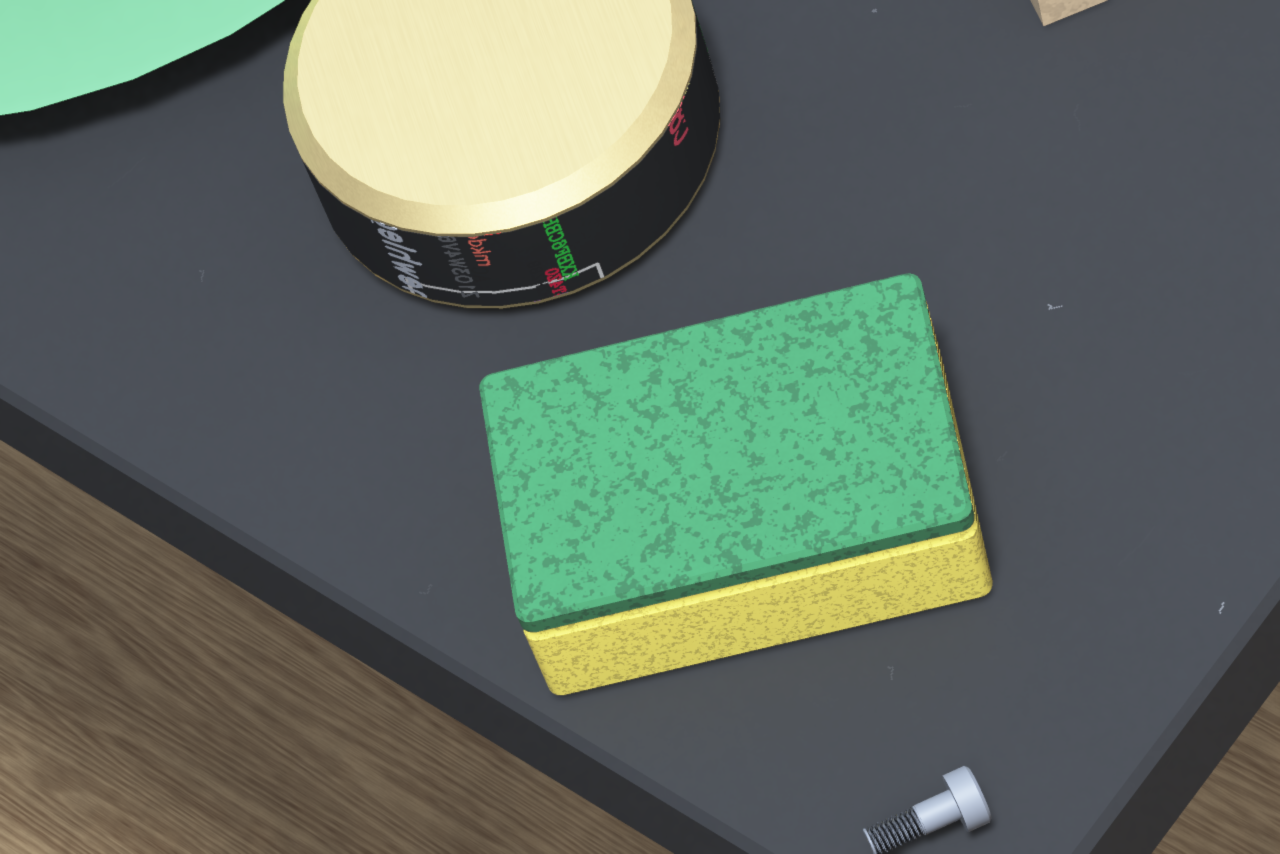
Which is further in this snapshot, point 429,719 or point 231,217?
point 429,719

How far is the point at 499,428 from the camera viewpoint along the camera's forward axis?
907mm

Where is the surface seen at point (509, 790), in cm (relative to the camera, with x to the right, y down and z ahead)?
(-5.4, 14.9, 195.4)

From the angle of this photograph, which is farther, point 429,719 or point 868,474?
point 429,719

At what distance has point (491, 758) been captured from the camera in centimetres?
196.4

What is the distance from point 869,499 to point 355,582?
0.112m

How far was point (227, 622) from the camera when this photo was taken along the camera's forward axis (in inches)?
79.70

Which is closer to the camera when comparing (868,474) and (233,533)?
(868,474)

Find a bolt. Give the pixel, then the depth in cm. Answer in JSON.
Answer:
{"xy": [935, 813], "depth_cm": 87.1}

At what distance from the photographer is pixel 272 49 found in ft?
3.304

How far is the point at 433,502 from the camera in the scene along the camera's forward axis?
3.080ft

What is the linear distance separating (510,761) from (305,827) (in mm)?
89

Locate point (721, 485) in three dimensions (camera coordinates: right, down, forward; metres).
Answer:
(0.015, 0.011, 0.890)

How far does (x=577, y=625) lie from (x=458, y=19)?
139 millimetres

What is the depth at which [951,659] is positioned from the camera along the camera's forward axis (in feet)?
2.943

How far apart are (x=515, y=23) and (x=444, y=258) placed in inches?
1.99

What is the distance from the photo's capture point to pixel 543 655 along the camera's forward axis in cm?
89.4

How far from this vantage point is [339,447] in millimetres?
950
